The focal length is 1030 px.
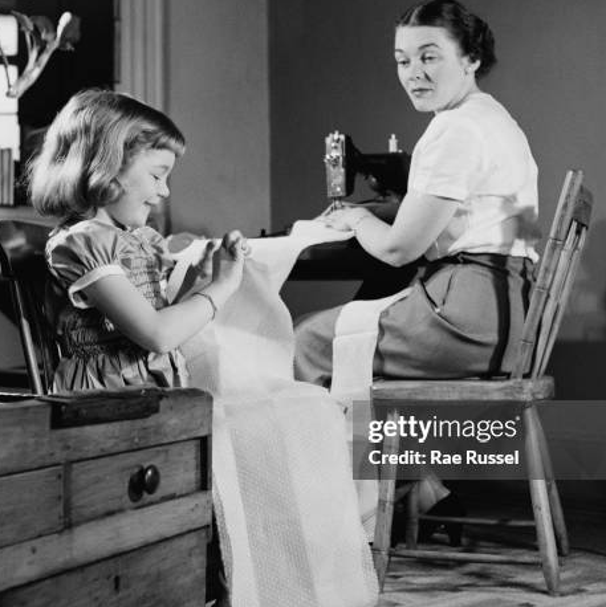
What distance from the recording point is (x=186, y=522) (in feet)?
4.48

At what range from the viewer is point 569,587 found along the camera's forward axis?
2.17 metres

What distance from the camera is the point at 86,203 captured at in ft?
5.59

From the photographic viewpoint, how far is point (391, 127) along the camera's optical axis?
3792mm

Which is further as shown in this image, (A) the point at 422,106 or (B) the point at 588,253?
(B) the point at 588,253

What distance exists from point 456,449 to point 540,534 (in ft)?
4.10

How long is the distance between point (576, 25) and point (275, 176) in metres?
1.51

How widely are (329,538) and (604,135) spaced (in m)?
2.03

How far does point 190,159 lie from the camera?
415 centimetres

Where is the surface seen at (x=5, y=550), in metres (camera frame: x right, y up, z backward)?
(-0.31, -0.26, -1.07)

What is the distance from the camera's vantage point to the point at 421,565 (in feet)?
7.79

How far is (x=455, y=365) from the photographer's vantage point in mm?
2164

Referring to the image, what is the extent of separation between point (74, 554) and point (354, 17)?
10.3 ft

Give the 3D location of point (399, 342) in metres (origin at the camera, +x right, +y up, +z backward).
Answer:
(0.20, -0.08, -2.16)

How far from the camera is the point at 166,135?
1.74 m

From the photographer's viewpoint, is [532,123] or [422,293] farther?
[532,123]

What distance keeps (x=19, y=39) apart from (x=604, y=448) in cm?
299

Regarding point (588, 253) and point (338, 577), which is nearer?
point (338, 577)

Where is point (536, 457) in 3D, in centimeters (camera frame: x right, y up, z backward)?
(48, -32, -214)

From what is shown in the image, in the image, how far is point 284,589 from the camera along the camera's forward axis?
1527 millimetres

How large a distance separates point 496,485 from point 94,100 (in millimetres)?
2166

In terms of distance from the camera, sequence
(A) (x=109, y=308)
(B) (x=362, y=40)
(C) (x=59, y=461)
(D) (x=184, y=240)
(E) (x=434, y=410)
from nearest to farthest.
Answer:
(C) (x=59, y=461)
(A) (x=109, y=308)
(D) (x=184, y=240)
(E) (x=434, y=410)
(B) (x=362, y=40)

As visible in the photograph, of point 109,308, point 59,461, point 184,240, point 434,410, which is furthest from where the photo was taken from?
point 434,410
